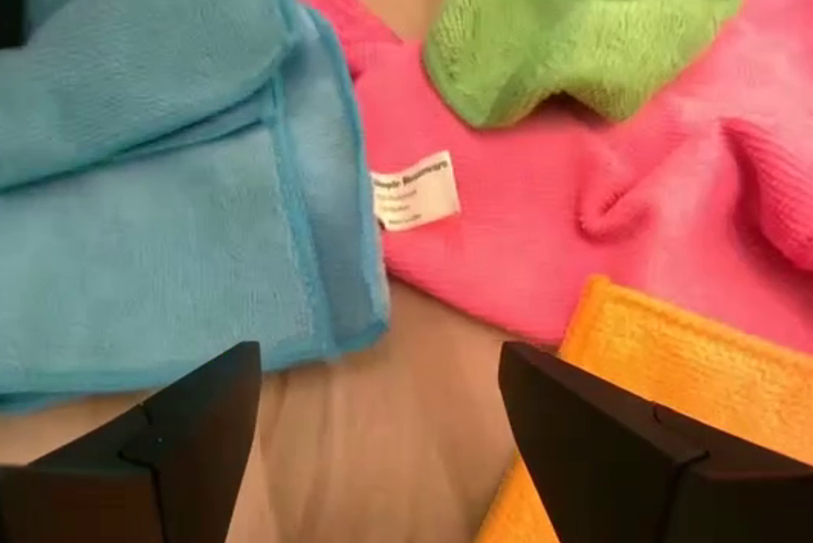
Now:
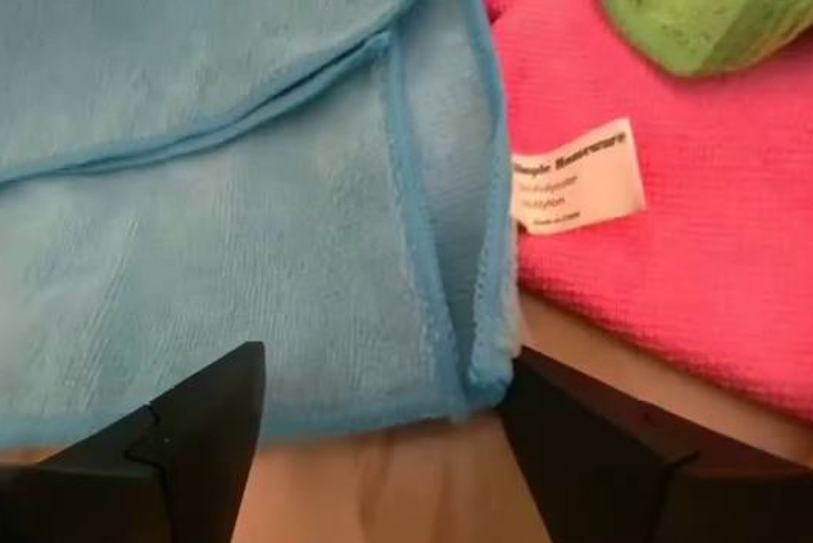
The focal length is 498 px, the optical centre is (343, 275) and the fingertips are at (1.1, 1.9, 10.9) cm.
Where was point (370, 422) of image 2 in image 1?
[266, 367]
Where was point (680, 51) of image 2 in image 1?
[474, 111]
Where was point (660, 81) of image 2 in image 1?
[464, 129]
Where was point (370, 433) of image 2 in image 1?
[267, 376]
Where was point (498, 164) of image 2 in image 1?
[363, 179]
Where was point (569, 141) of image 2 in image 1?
[411, 165]
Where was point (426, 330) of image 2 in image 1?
[306, 297]
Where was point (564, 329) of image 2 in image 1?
[403, 296]
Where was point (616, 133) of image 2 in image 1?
[441, 161]
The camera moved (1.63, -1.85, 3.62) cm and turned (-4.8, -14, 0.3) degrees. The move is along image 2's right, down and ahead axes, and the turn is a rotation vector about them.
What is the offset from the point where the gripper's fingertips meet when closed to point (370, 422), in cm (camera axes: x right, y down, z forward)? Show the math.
In image 1: (266, 367)
Lens distortion: small
With the camera's turn undone = (266, 367) rotated by (4.8, 14, -0.3) degrees = (389, 324)
Parallax in y = 324 − 422 = -98 px
Pixels from centre = 324 − 275 = 49 px
Depth = (focal length × move down − pixels from centre × move ahead) / parallax = (498 × (-1.85) − 49 × 3.62) / (-98) = (-921.3 − 177.38) / (-98) = -1098.68 / (-98) = 11.2 cm
Right of the camera = (x − centre x) × depth / focal length = (370 − 343) × 11.2 / 498 = 0.6 cm
Down from the camera = (y − centre y) × depth / focal length = (422 − 275) × 11.2 / 498 = 3.3 cm
Offset = (right, down, depth) − fingertips = (0.6, 3.3, 11.2) − (1.1, 1.9, 10.9) = (-0.5, 1.4, 0.3) cm
If I closed now, would that point be between the fingertips? maybe
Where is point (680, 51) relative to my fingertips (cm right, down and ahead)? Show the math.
In image 1: (474, 111)
Lens distortion: too large to triangulate
Depth by eye ≈ 10.7 cm
Right of the camera ≈ 7.4 cm
Down from the camera ≈ -4.9 cm
Offset = (right, down, depth) − fingertips = (7.4, -4.9, 10.7) − (1.1, 1.9, 10.9) = (6.3, -6.8, -0.2) cm
If I closed now, would that point be between the fingertips? no
